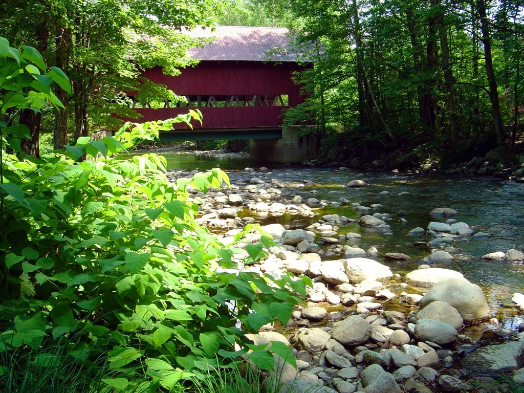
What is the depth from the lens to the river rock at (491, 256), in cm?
467.6
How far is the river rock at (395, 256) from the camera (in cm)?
488.5
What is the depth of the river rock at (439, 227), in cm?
602.7
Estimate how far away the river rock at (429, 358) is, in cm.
260.4
